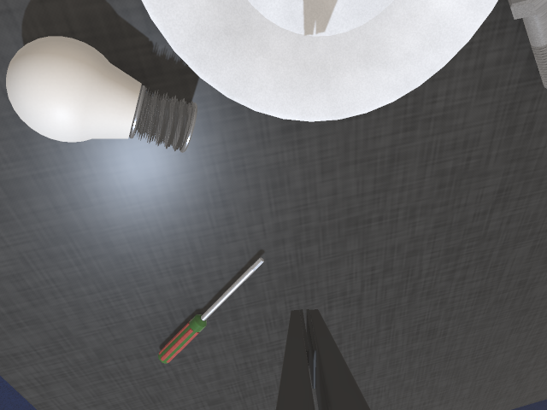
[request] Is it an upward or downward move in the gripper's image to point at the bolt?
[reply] up
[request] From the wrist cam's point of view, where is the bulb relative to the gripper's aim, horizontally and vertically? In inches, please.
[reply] 3.2 inches left; 2.6 inches up
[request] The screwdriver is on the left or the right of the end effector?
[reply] left
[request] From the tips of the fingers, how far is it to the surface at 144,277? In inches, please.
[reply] around 6.7 inches
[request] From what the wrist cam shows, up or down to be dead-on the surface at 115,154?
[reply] up
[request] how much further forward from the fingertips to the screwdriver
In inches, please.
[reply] around 5.3 inches
